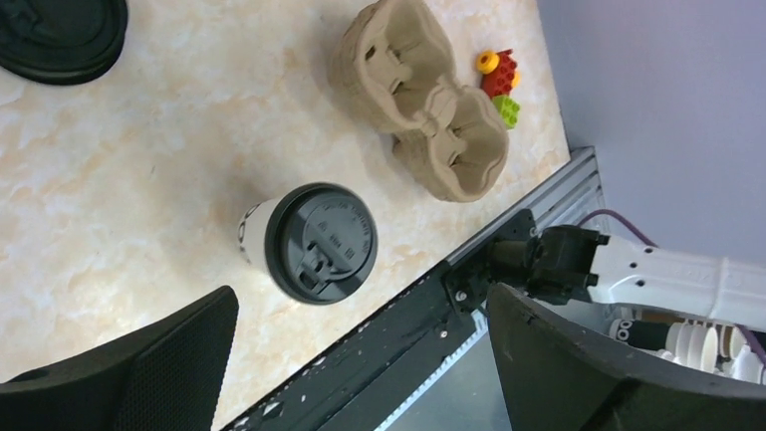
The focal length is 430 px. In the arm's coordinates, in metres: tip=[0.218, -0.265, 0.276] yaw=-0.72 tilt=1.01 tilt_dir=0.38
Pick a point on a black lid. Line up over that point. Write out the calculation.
Black lid: pixel (321, 246)
Spot straight below the gripper: (180, 257)
Offset right in the picture ≈ 0.067 m
Offset up in the picture ≈ 0.013 m
Picture right, in the arm's axes = (cos(yaw), sin(yaw)) = (cos(-0.72), sin(-0.72)) = (0.752, -0.659)
Picture up, in the arm's axes = (-sin(yaw), cos(yaw)) = (0.659, 0.752)
Move = offset right × picture right + offset up × picture up = 0.067 × (0.752, -0.659) + 0.013 × (0.659, 0.752) = (0.059, -0.034) m
Target = tip + move = (0.218, -0.265) + (0.059, -0.034) = (0.277, -0.299) m
Distance to move = √(0.059² + (-0.034)²) = 0.068 m
Lined up before moving (within 0.02 m)? 0.068 ≥ 0.02, so no
